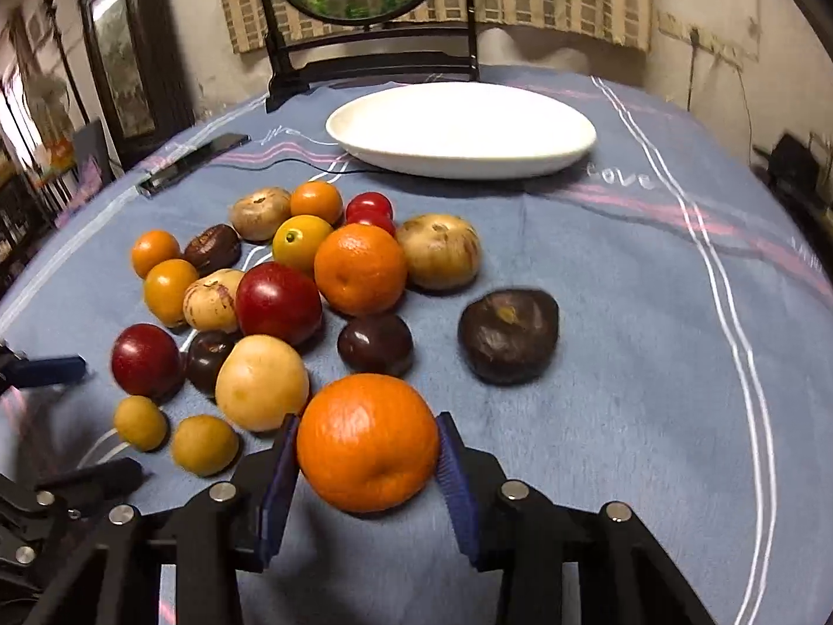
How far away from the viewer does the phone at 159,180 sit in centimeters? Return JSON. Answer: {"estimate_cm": 36.8}
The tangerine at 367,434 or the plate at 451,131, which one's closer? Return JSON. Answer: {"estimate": "tangerine"}
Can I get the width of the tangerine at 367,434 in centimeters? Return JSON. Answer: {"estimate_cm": 4.2}
